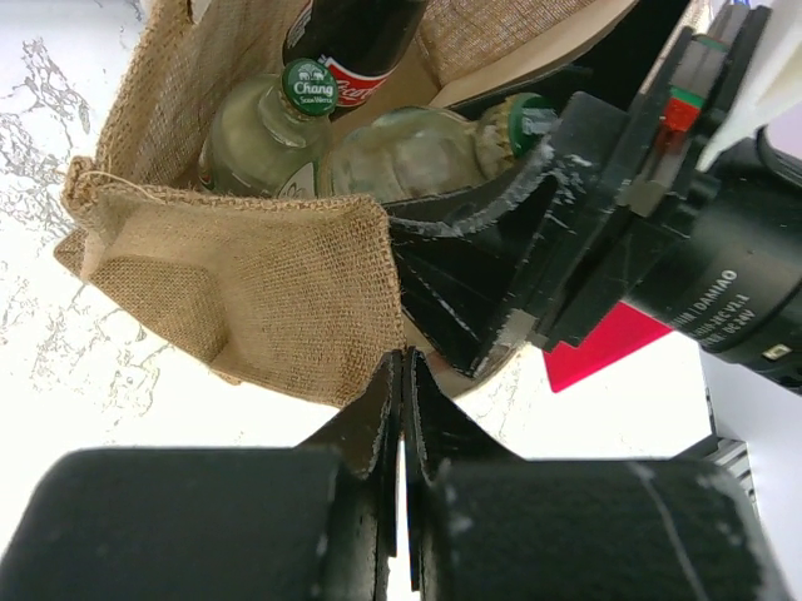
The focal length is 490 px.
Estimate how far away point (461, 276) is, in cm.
15.4
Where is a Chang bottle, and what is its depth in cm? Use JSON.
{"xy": [271, 128], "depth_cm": 23.8}
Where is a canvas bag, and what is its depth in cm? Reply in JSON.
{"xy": [277, 293], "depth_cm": 18.5}
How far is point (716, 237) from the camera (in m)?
0.120
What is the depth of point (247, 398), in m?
0.362
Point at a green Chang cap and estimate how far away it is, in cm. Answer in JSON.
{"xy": [307, 82], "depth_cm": 21.9}
